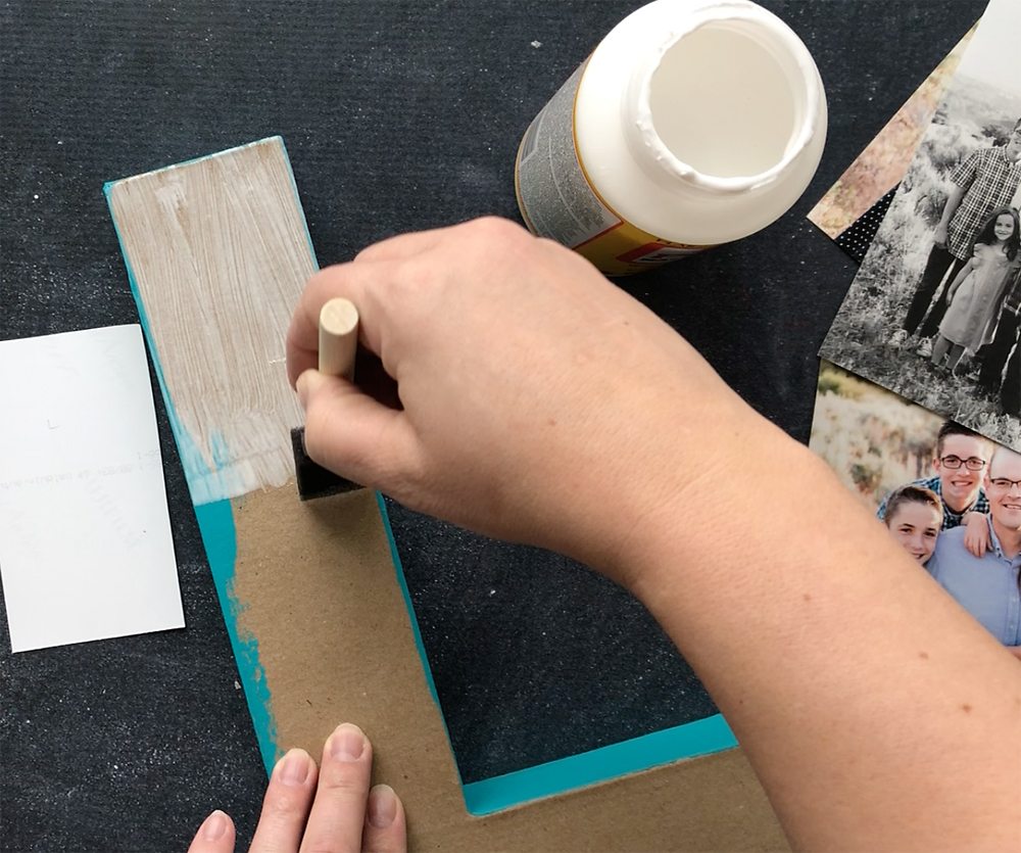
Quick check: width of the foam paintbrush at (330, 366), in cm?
About 2.2cm, judging by the image.

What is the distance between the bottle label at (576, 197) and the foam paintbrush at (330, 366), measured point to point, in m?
Straight line: 0.118m.

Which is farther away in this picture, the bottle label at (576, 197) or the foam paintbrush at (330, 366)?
The bottle label lies farther out.

